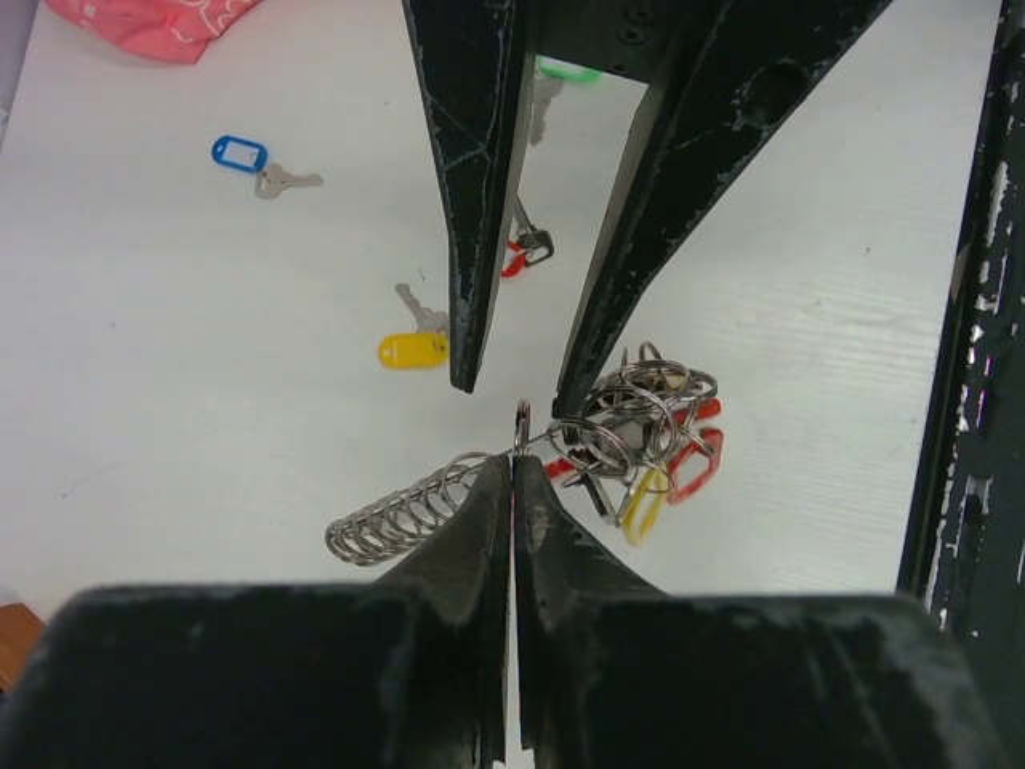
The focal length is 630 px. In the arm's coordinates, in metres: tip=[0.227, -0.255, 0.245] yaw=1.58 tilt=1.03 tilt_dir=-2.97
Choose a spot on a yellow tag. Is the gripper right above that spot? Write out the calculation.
Yellow tag: at (404, 351)
Where the gripper would land: (620, 462)
Error right in the picture ≈ -0.135 m
Error up in the picture ≈ 0.072 m
Picture right, in the arm's axes = (cos(yaw), sin(yaw)) = (cos(1.58), sin(1.58)) = (-0.009, 1.000)
Picture up, in the arm's axes = (-sin(yaw), cos(yaw)) = (-1.000, -0.009)
Move = error right · picture right + error up · picture up = -0.135 · (-0.009, 1.000) + 0.072 · (-1.000, -0.009) = (-0.071, -0.136) m
Target = tip + move = (0.227, -0.255) + (-0.071, -0.136) = (0.156, -0.391) m
Length of the move = √((-0.071)² + (-0.136)²) = 0.153 m
Lined up (within 0.02 m)? 0.153 ≥ 0.02, so no
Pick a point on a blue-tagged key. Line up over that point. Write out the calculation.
Blue-tagged key: at (236, 152)
Where the gripper would land: (620, 462)
Error right in the picture ≈ -0.268 m
Error up in the picture ≈ 0.225 m
Picture right, in the arm's axes = (cos(yaw), sin(yaw)) = (cos(1.58), sin(1.58)) = (-0.009, 1.000)
Picture up, in the arm's axes = (-sin(yaw), cos(yaw)) = (-1.000, -0.009)
Move = error right · picture right + error up · picture up = -0.268 · (-0.009, 1.000) + 0.225 · (-1.000, -0.009) = (-0.223, -0.270) m
Target = tip + move = (0.227, -0.255) + (-0.223, -0.270) = (0.004, -0.525) m
Length of the move = √((-0.223)² + (-0.270)²) = 0.350 m
Lined up already (within 0.02 m)? 0.350 ≥ 0.02, so no
